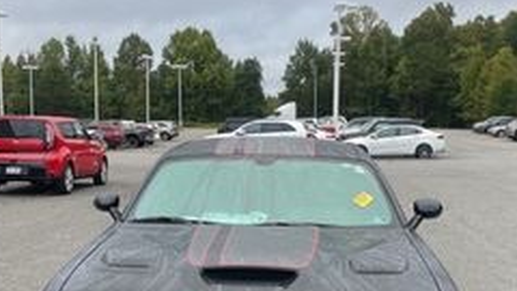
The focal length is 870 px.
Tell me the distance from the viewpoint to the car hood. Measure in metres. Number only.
3.94

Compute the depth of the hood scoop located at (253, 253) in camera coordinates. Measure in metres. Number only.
4.17

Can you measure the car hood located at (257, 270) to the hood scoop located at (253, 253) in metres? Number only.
0.24

